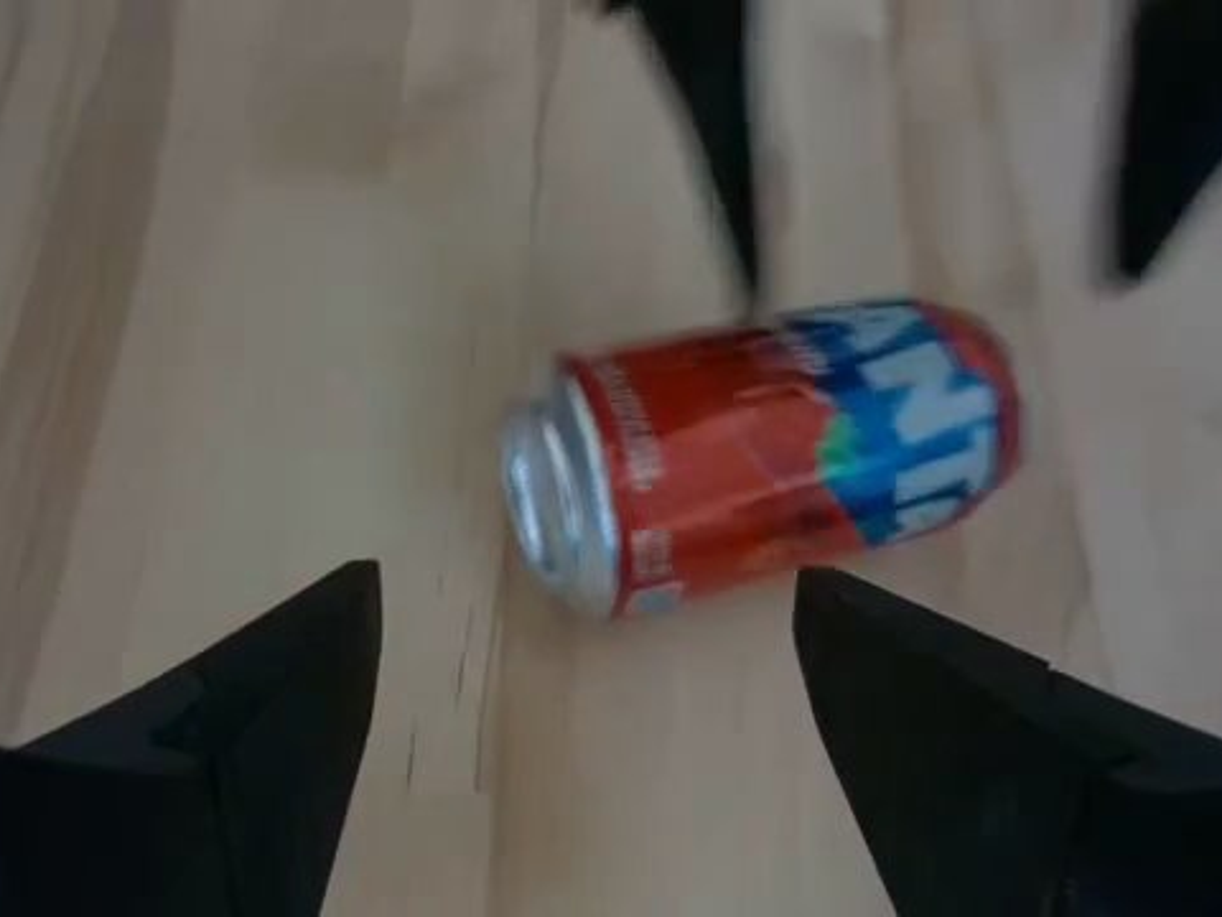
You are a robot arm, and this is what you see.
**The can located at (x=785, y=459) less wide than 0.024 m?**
No.

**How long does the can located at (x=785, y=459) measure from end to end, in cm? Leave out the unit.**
11.7

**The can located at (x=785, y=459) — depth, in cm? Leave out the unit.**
16.8

